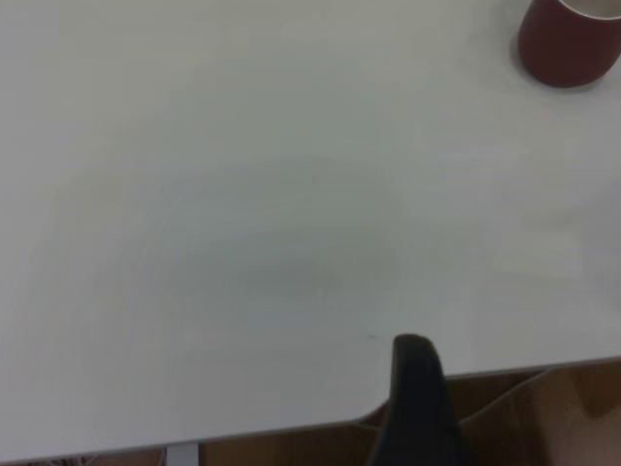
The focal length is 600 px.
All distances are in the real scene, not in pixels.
The distance separating pixel column 471, row 142 and pixel column 208, row 54 is roughly 265 millimetres.
From the lens, pixel column 176, row 226 is about 514 millimetres away.
Going straight from pixel column 437, row 90 to pixel column 124, row 408 covers 390 millimetres.
Pixel column 494, row 128 appears at a camera distance of 555 millimetres.
The distance between the lens and pixel column 437, row 90 is 575 millimetres.
Pixel column 208, row 54 appears at a camera distance of 595 millimetres.
The camera sees pixel column 133, row 47 at a depth of 599 millimetres.
